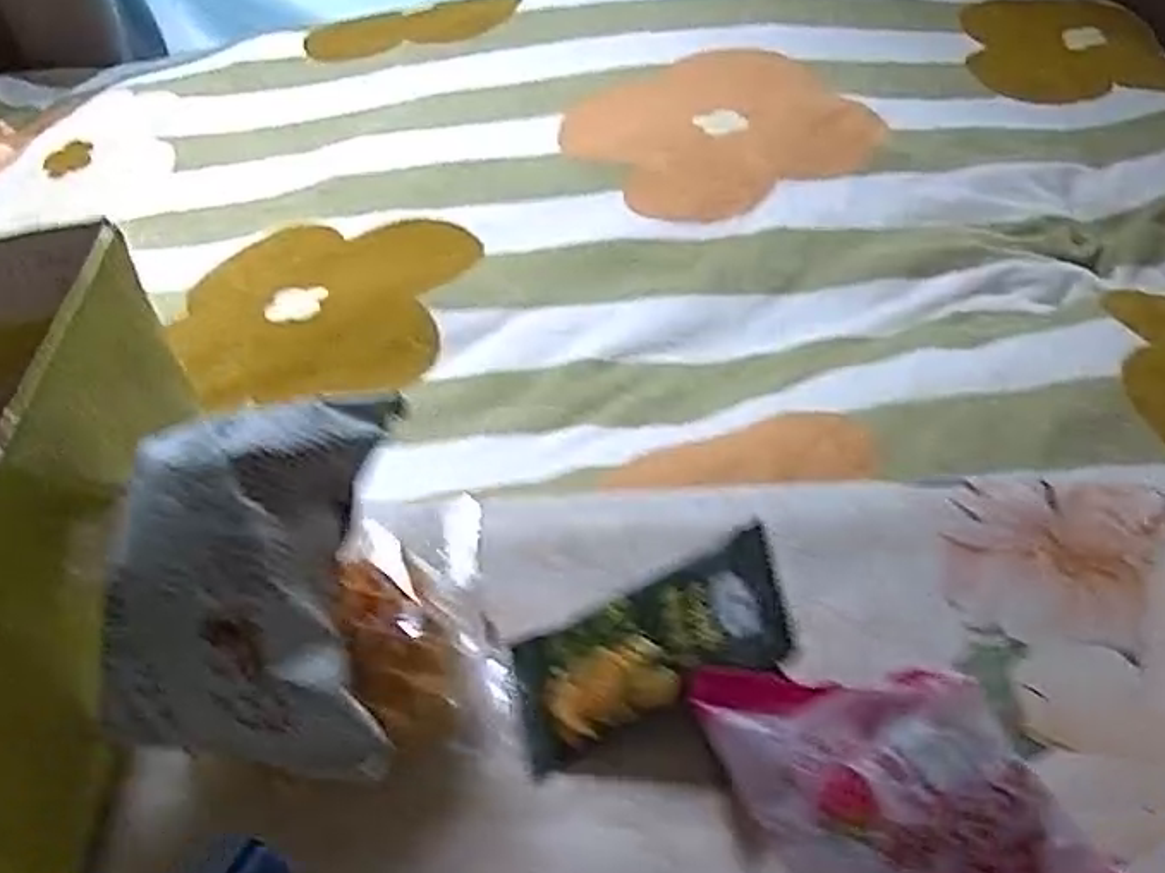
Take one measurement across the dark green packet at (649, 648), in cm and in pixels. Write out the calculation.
Physical size ≈ 9.3 cm
Edge pixels: (517, 710), (781, 588)
Size in the image = √((781 - 517)² + (710 - 588)²) = 291 px
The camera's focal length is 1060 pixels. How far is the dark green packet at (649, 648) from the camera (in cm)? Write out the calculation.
Distance from the camera = focal length · physical size / size in the image = 1060 · 9.3 / 291 = 33.9 cm
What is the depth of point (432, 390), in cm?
69.7
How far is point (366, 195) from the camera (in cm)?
84.8
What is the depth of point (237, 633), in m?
0.259
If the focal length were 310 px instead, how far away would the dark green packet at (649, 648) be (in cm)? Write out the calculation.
Distance from the camera = focal length · physical size / size in the image = 310 · 9.3 / 291 = 9.9 cm
